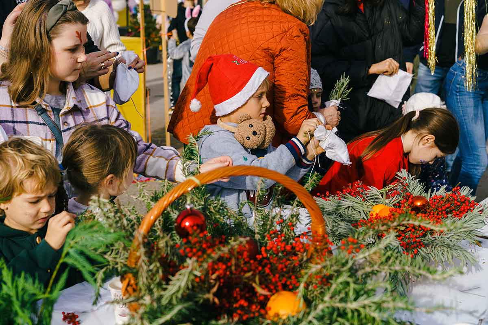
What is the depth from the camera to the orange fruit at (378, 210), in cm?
185.0
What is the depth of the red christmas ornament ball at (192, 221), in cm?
128.6
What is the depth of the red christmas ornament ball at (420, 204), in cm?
187.8
